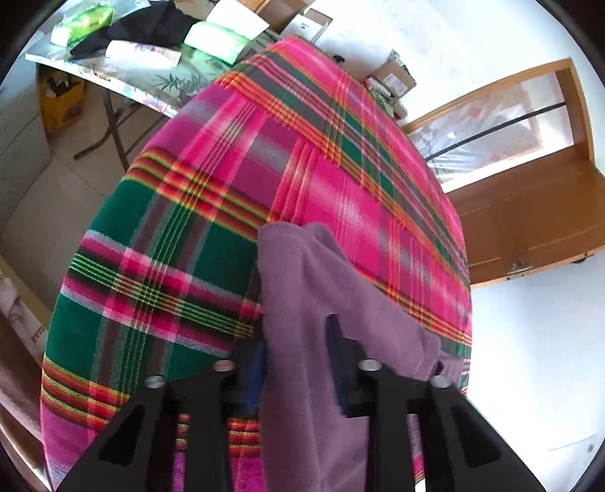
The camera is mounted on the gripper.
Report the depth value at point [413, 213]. Roughly 35.6 cm.
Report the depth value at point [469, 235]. Roughly 131.3 cm.
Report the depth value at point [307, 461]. Roughly 9.2 cm.
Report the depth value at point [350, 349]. Roughly 9.3 cm.
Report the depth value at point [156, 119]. Roughly 70.2 cm.
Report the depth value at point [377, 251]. Roughly 25.2 cm.
